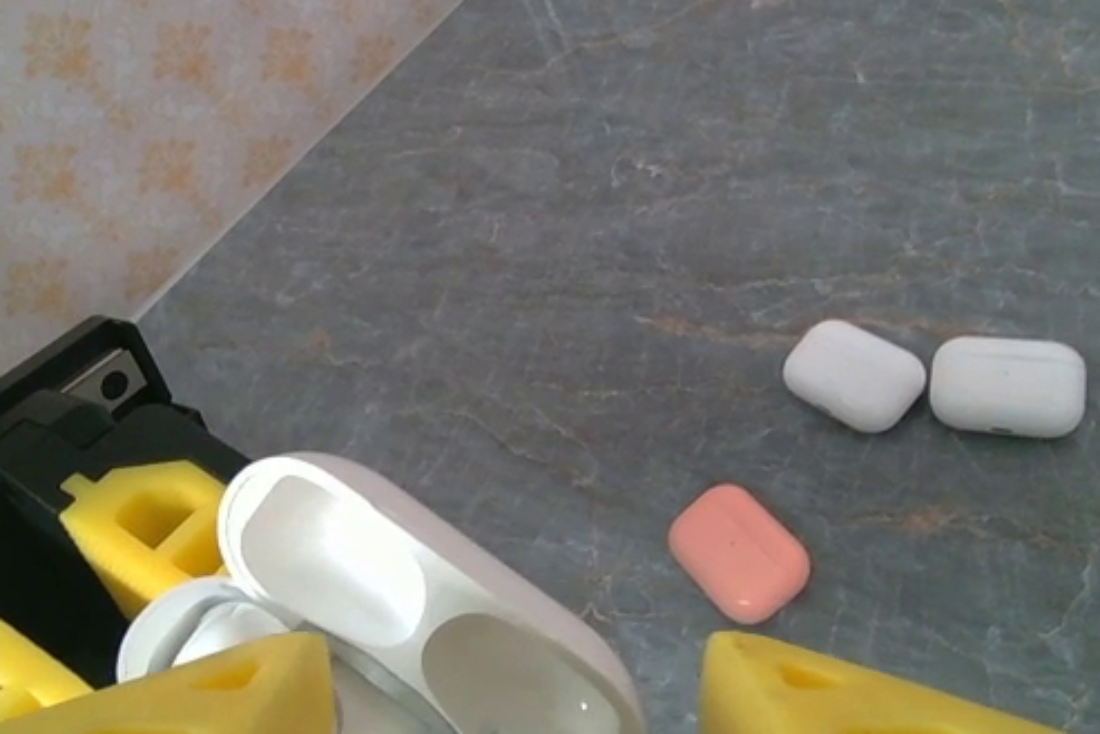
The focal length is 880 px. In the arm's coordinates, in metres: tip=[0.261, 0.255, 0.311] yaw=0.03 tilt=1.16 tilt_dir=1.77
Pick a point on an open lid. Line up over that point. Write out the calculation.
Open lid: at (427, 628)
Going straight down, the gripper lands at: (553, 701)
Gap right in the picture ≈ -0.012 m
Gap up in the picture ≈ 0.008 m
Picture right, in the arm's axes = (cos(yaw), sin(yaw)) = (cos(0.03), sin(0.03)) = (1.000, 0.030)
Picture up, in the arm's axes = (-sin(yaw), cos(yaw)) = (-0.030, 1.000)
Move = gap right · picture right + gap up · picture up = -0.012 · (1.000, 0.030) + 0.008 · (-0.030, 1.000) = (-0.012, 0.008) m
New position = tip + move = (0.261, 0.255) + (-0.012, 0.008) = (0.249, 0.263) m
Distance to move = √((-0.012)² + 0.008²) = 0.014 m
Already lined up (within 0.02 m)? 0.014 < 0.02, so yes
